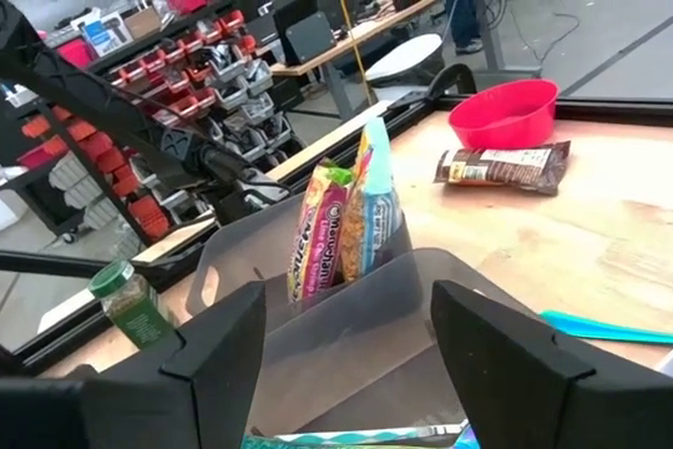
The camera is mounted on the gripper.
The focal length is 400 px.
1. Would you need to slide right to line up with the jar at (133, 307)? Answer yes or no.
No.
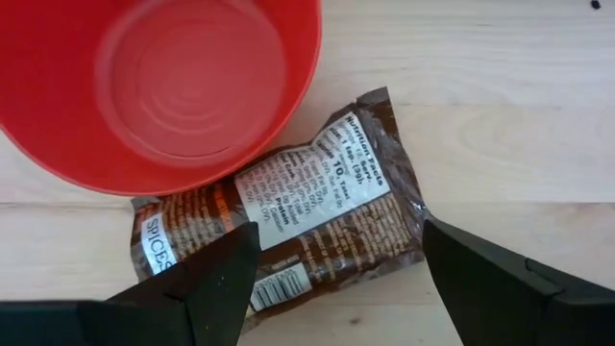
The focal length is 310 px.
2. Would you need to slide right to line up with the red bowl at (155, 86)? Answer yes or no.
No.
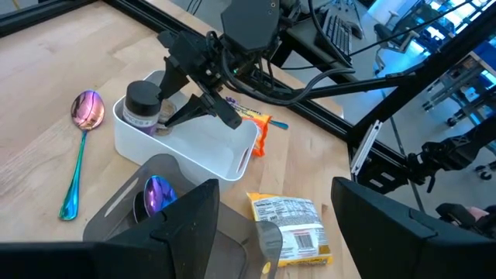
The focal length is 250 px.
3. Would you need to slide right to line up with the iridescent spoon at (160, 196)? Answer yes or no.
No.
